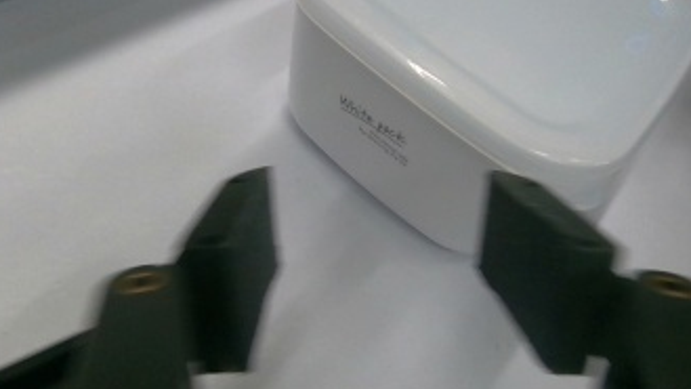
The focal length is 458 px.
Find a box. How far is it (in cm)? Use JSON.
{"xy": [490, 80], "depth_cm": 12.0}
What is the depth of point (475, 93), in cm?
11.4
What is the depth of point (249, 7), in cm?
21.2
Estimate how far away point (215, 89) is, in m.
0.182
